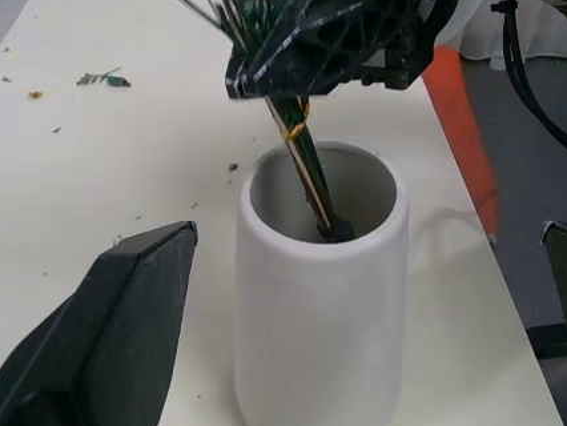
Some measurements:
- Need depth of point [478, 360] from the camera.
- 0.265 meters.
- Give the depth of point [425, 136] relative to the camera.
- 0.397 meters.
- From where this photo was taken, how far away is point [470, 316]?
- 0.283 meters.
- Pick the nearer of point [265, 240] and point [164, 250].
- Point [164, 250].
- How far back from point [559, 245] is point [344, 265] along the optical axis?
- 0.065 meters.
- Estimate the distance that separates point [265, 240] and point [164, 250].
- 0.071 meters.
